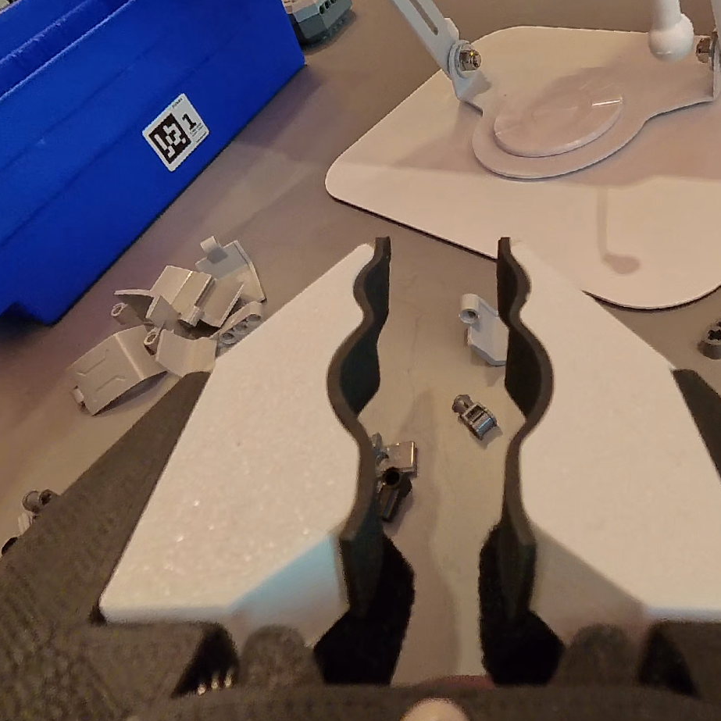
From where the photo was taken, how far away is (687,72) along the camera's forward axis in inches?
10.34

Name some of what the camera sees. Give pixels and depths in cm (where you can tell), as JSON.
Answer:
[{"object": "white stand", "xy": [587, 188], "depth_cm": 25.1}, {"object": "pale grey bracket", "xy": [483, 326]}, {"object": "small grey connector", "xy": [476, 415], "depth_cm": 20.6}]

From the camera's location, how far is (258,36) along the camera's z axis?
16.73 inches

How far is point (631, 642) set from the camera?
6.2 centimetres

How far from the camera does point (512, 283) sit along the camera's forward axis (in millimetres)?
120

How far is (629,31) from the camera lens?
0.315m

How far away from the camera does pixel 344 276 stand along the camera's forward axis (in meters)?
0.117

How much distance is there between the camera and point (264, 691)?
5.7 cm

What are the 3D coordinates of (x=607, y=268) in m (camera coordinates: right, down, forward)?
(0.094, -0.035, 0.221)

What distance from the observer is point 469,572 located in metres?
0.183

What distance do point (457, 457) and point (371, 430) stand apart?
36mm

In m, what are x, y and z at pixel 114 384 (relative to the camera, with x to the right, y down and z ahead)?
(-0.103, 0.008, 0.296)
